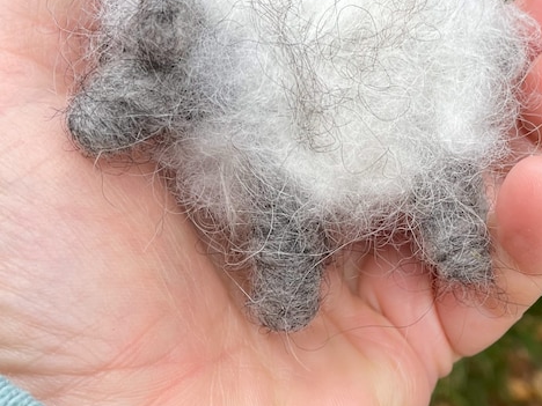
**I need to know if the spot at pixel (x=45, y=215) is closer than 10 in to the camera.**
yes

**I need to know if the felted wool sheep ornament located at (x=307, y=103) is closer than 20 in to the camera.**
yes

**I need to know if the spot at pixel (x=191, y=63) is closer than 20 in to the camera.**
yes

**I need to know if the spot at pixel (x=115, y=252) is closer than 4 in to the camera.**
no

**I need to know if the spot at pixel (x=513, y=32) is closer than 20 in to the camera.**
yes

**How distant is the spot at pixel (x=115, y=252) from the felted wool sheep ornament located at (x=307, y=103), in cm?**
5

